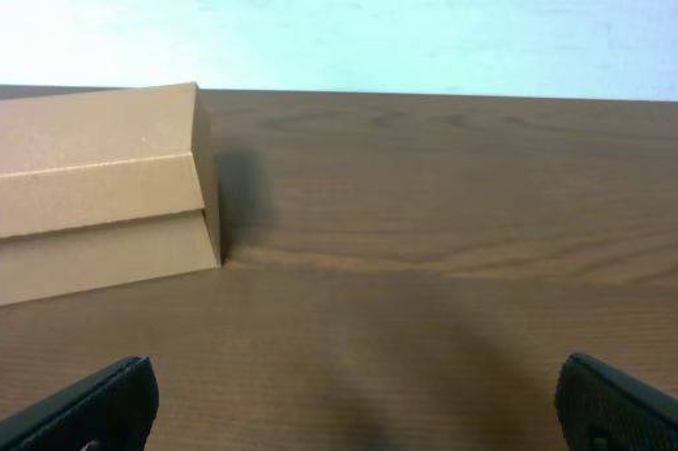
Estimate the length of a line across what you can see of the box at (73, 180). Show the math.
True size ≈ 15.4 cm
Endpoints: (66, 95), (82, 290)
Size in the image = √((82 - 66)² + (290 - 95)²) = 196 px
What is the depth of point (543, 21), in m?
0.525
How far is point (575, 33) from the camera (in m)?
0.530
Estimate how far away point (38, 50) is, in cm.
59.0
